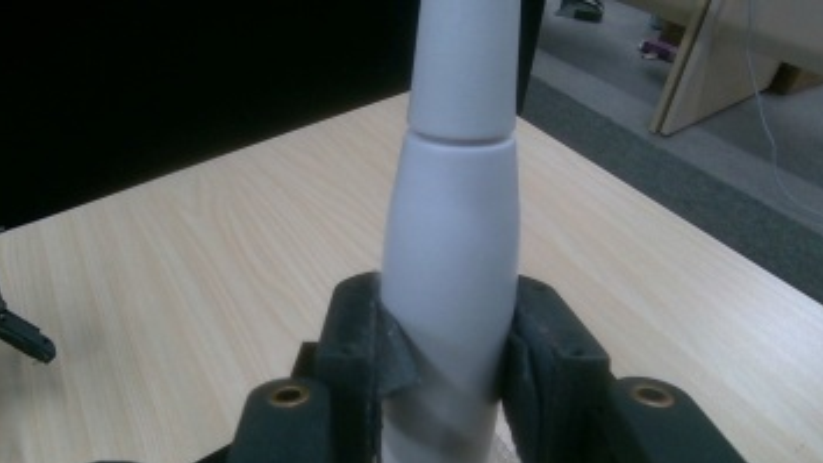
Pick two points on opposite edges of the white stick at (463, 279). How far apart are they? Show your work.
Real size ≈ 2.3 cm
Opposite edges: (382, 279), (514, 279)
Size in the image = 514 - 382 = 132 px
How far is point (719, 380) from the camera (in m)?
0.33
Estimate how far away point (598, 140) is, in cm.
136.8
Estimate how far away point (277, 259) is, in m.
0.42
